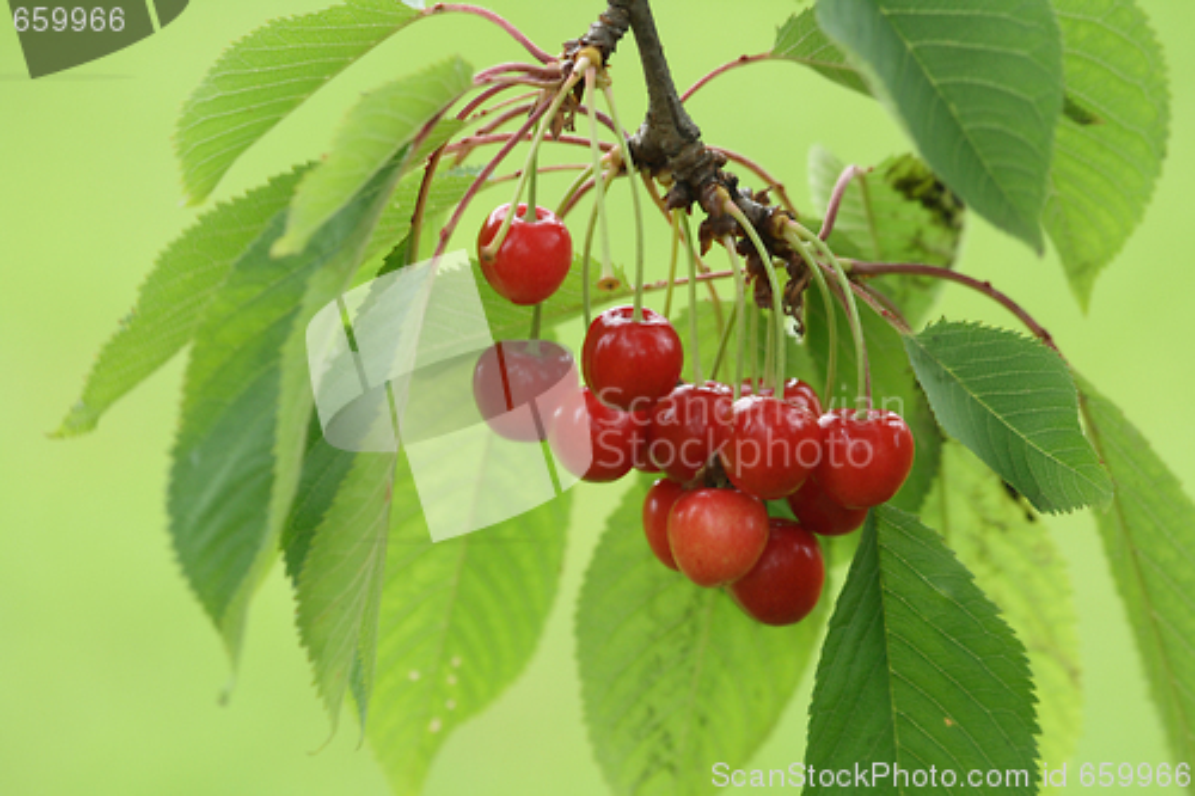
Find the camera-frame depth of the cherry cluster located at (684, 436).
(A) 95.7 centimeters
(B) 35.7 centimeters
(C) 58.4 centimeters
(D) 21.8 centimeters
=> B
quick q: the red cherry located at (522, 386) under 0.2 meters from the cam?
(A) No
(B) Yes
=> A
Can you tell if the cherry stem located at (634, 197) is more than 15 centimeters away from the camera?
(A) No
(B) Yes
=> B
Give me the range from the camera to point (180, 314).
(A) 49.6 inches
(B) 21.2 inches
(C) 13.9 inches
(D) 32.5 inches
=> C
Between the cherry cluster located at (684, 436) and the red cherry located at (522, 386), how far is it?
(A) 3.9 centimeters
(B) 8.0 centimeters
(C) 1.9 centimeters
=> A
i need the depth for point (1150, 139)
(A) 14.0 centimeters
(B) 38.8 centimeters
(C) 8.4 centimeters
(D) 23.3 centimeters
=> B
